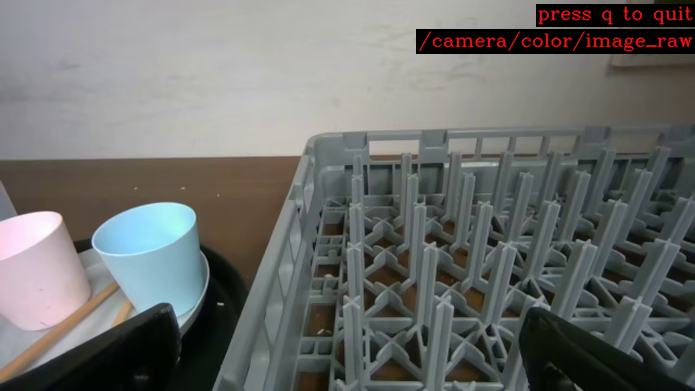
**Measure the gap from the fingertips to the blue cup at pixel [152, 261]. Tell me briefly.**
22.2 cm.

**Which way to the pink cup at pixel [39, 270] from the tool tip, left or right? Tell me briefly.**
The pink cup at pixel [39, 270]? left.

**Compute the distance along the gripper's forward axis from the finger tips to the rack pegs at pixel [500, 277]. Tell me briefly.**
Approx. 14.1 cm.

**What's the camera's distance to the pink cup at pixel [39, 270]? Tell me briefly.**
I'd estimate 27.8 cm.

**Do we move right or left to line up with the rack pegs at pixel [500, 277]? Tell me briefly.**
Pretty sure it's right.

